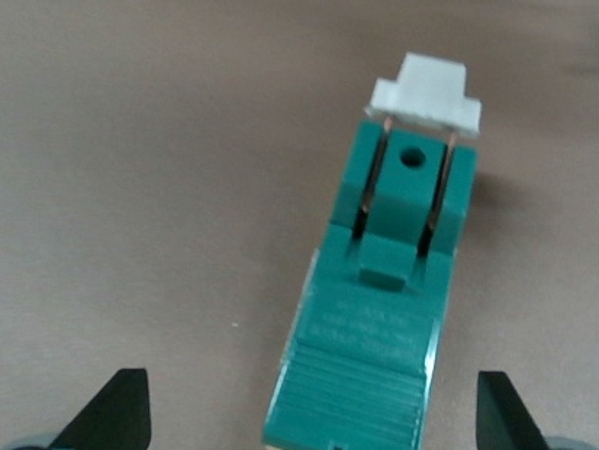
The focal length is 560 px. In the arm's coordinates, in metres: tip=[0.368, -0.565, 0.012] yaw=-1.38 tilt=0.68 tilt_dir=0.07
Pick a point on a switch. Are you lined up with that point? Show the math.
Switch: pixel (380, 322)
Where the gripper would land if lowered vertically: (312, 403)
Error right in the image ≈ 0.019 m
Error up in the image ≈ 0.022 m
Image right, in the arm's axes = (cos(yaw), sin(yaw)) = (cos(-1.38), sin(-1.38)) = (0.190, -0.982)
Image up, in the arm's axes = (-sin(yaw), cos(yaw)) = (0.982, 0.190)
Move = error right × image right + error up × image up = 0.019 × (0.190, -0.982) + 0.022 × (0.982, 0.190) = (0.025, -0.014) m
Target = tip + move = (0.368, -0.565) + (0.025, -0.014) = (0.393, -0.579) m
Length of the move = √(0.025² + (-0.014)²) = 0.029 m
Lined up (within 0.02 m)? 0.029 ≥ 0.02, so no
